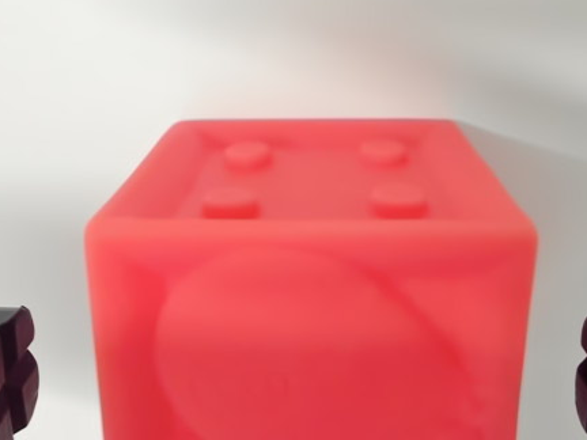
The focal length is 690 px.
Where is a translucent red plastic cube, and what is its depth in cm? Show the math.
Position in the image: (313, 285)
Opposite edges: (91, 296), (529, 296)
Size in pixels = 529 - 91 = 438 px
Physical size ≈ 5.3 cm
Depth = focal length · physical size / size in pixels = 690 · 5.3 / 438 = 8.3 cm
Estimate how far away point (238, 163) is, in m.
0.106
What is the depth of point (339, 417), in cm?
8.8
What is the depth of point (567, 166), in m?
0.134
